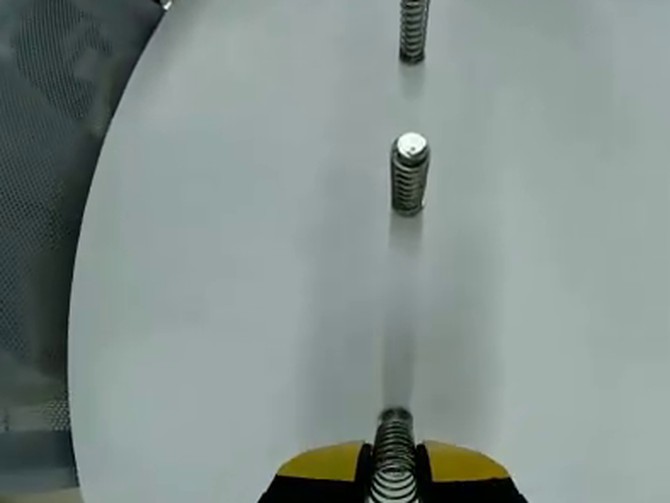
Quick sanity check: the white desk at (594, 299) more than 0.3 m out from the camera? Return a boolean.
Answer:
false
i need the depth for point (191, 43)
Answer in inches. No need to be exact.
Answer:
10 in
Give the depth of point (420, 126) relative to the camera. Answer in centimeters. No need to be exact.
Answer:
19 cm
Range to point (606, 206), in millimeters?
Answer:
163 mm
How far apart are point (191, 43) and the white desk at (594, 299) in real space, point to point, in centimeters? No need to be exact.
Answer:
34 cm
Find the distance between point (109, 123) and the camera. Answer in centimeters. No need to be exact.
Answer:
25 cm
